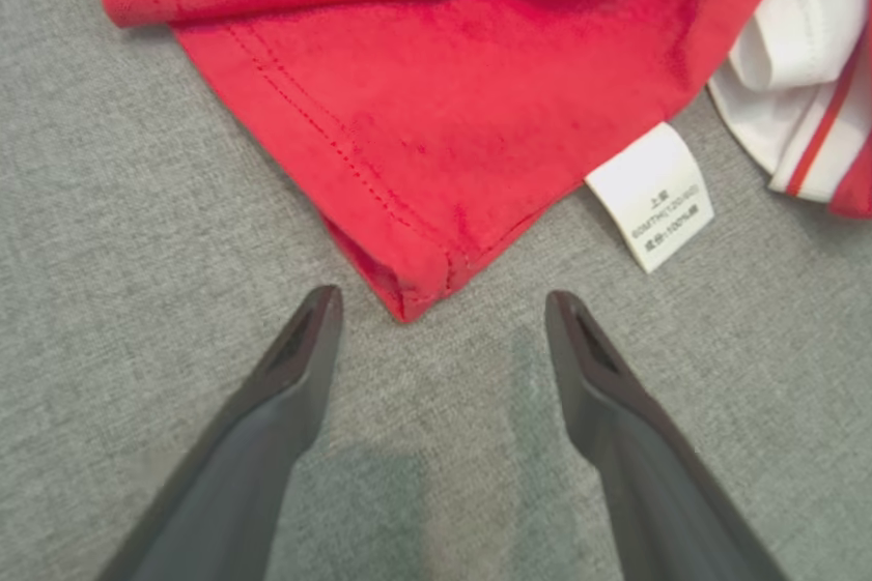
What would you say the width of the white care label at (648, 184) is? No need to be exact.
1 in wide.

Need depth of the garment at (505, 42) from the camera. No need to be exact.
5 in, roughly.

